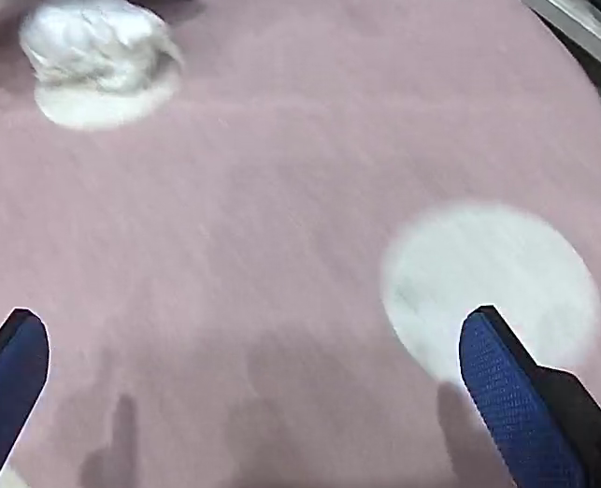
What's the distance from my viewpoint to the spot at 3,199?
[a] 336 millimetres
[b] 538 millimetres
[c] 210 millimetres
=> c
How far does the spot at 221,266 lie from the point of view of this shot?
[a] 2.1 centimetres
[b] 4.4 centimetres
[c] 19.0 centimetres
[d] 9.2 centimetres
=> c
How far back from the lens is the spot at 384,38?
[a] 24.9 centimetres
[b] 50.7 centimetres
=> a
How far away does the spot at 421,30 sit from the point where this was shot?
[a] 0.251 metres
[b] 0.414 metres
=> a
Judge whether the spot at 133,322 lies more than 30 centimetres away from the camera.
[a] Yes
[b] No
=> b
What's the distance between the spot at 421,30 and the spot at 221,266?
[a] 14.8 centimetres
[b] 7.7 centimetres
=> a
